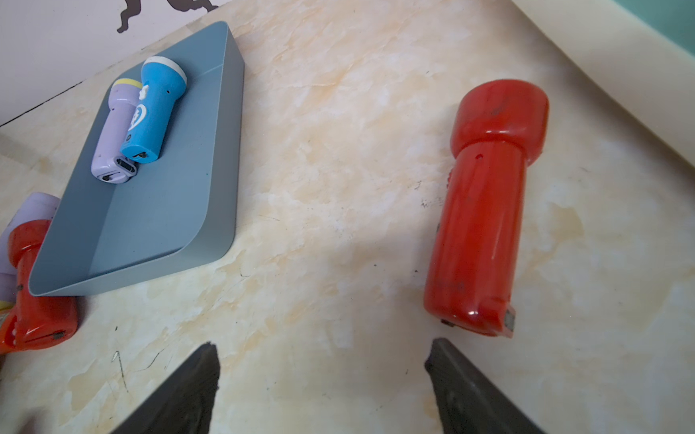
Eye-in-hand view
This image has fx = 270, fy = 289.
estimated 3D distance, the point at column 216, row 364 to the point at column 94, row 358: 22.2 cm
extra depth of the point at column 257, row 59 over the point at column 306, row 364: 14.7 cm
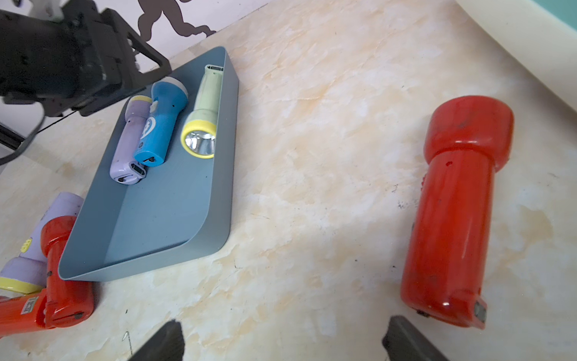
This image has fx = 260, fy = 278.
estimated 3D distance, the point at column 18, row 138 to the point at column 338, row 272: 96.9 cm
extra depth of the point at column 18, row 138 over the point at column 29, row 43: 51.7 cm
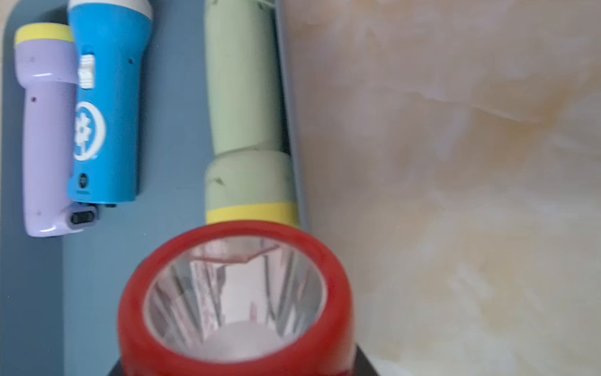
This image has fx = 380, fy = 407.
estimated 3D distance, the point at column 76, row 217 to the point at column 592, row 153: 25.3 cm
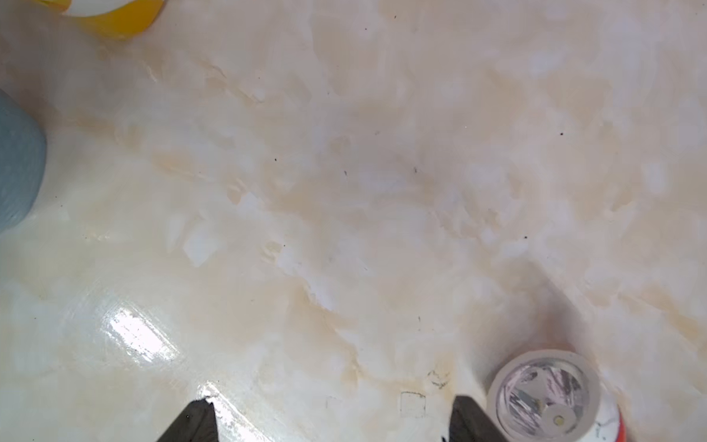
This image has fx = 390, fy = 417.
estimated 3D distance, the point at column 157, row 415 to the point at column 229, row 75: 13.9 cm
